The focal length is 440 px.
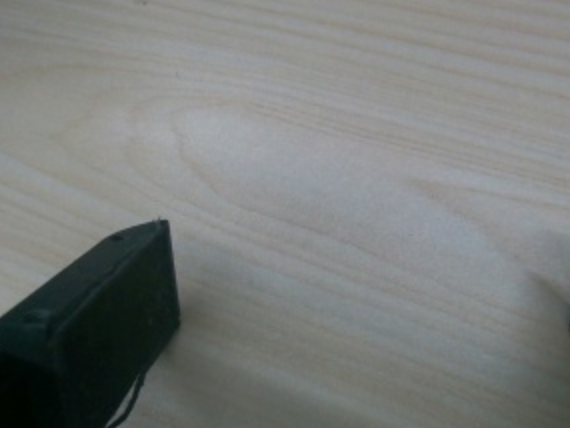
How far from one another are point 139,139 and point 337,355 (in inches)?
3.16

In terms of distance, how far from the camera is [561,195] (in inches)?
4.11

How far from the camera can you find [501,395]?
86mm

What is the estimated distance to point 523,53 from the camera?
0.417ft

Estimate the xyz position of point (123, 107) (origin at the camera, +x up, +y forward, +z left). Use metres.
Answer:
(0.031, 0.133, 0.047)

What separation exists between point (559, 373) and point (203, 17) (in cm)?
14.5

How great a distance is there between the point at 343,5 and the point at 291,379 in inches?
4.68

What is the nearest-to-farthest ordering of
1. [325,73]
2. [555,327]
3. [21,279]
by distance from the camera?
[555,327], [21,279], [325,73]

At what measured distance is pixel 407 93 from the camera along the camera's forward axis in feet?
0.409

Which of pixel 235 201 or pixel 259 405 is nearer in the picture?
pixel 259 405

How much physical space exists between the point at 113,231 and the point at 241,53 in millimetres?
67

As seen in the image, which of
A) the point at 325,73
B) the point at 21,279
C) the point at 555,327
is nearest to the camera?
the point at 555,327

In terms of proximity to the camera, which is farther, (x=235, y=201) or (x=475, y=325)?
(x=235, y=201)

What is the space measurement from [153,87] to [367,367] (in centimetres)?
10.1

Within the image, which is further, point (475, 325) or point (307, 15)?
point (307, 15)

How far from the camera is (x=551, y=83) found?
4.76 inches

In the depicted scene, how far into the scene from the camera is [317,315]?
9.8 cm

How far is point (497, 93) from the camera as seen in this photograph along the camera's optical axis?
0.398 feet

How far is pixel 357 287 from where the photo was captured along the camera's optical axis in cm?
10.0

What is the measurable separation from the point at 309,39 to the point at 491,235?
0.083m

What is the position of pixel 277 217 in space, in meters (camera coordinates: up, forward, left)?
(-0.001, 0.111, 0.002)

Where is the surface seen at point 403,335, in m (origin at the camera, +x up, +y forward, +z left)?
(-0.027, 0.094, -0.026)

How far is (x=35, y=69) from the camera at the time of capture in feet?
0.472
